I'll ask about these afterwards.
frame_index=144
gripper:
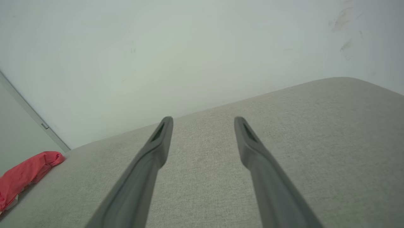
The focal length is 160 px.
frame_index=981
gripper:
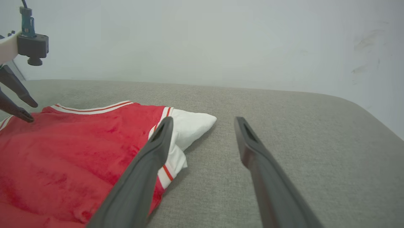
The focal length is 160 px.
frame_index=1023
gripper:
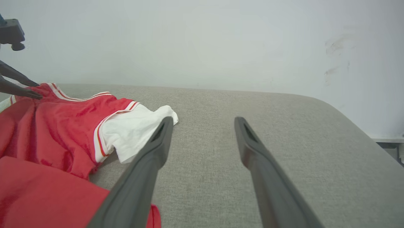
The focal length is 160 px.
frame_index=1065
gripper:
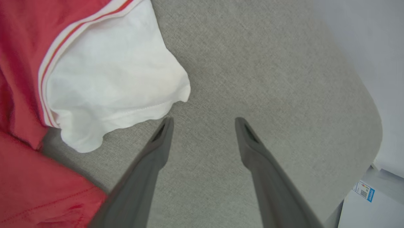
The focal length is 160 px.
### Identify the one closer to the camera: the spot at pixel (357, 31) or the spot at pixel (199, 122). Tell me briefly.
It's the spot at pixel (199, 122).

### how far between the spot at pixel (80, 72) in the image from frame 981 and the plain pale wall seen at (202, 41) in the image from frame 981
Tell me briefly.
~0.545 m

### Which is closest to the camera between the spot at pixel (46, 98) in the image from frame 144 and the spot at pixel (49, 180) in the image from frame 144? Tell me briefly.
The spot at pixel (49, 180) in the image from frame 144 is closer.

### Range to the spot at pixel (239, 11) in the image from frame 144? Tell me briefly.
The depth is 0.514 m.

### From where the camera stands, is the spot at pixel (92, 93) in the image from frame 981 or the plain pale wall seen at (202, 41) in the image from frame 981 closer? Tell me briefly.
The spot at pixel (92, 93) in the image from frame 981, by the look of it.

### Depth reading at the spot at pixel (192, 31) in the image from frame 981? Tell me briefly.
About 0.499 m.

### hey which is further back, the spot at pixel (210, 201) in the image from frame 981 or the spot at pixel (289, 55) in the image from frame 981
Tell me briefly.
The spot at pixel (289, 55) in the image from frame 981 is further away.

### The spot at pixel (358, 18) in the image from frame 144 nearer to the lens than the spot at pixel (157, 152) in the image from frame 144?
No.

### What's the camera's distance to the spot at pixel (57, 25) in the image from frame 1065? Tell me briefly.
Its depth is about 0.129 m.

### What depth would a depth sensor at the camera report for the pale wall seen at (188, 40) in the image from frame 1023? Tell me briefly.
0.515 m or so.

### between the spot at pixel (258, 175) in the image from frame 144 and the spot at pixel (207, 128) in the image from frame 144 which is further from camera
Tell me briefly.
I think the spot at pixel (207, 128) in the image from frame 144.

